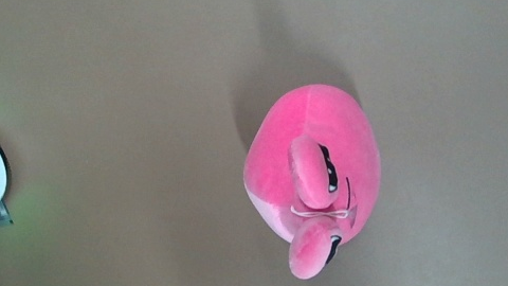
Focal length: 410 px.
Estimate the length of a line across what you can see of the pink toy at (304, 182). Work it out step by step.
True size ~ 14.3 cm
Opposite edges: (257, 209), (375, 142)
Size in pixels = sqrt((375 - 257)**2 + (209 - 142)**2) = 136 px
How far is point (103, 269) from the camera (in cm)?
64.7
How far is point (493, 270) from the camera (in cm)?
53.4
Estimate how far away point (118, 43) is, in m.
0.527
